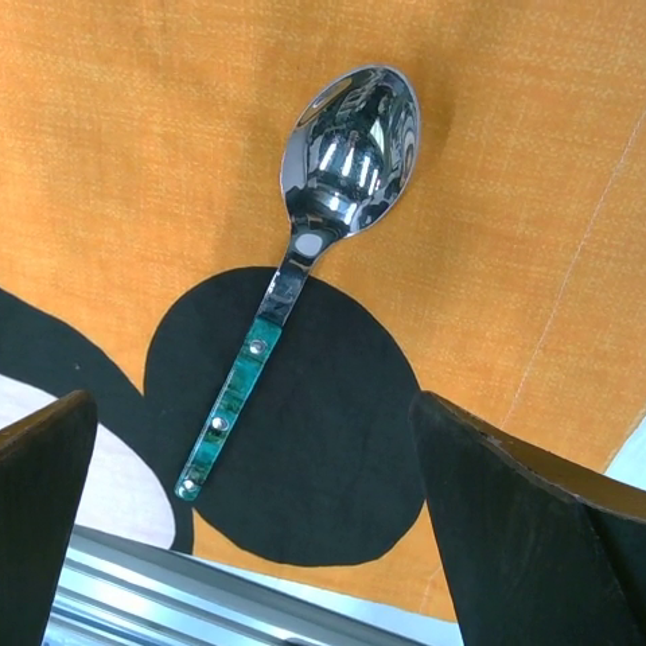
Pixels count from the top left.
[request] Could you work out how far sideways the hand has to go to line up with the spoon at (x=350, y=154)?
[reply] 0.029 m right
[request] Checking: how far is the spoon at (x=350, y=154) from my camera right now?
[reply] 0.156 m
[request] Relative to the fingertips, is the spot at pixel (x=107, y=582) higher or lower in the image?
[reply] lower
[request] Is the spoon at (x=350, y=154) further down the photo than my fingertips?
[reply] no
